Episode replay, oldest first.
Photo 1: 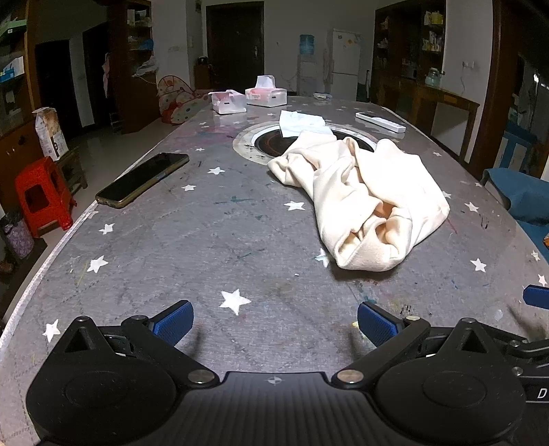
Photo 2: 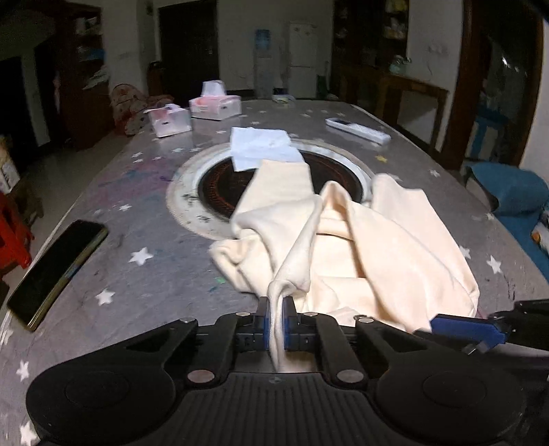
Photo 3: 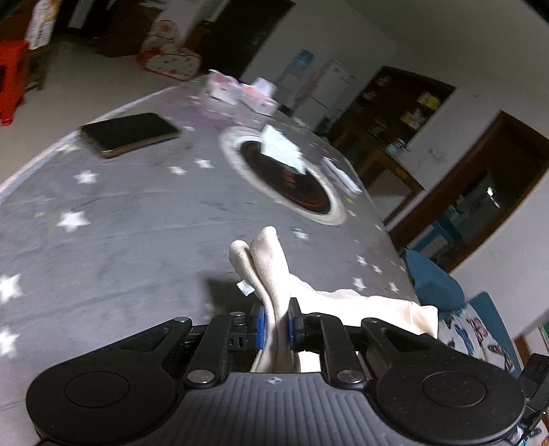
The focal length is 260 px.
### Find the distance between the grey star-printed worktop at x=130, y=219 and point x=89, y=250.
Approx. 5.7 centimetres

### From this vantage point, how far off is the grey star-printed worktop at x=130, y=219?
Approx. 22.0 centimetres

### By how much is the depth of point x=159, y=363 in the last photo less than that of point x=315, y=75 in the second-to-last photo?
379.2 centimetres

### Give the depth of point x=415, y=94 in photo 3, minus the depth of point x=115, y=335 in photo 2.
288.9 centimetres

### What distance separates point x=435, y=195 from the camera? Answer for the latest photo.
Approx. 219.6 centimetres

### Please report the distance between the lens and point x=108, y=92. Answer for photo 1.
Approx. 281.1 centimetres

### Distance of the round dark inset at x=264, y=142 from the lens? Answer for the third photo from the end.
Approx. 49.7 centimetres

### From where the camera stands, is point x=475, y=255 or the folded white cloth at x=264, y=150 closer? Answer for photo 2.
Point x=475, y=255

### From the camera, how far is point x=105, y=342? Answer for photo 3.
Approx. 13.2 centimetres

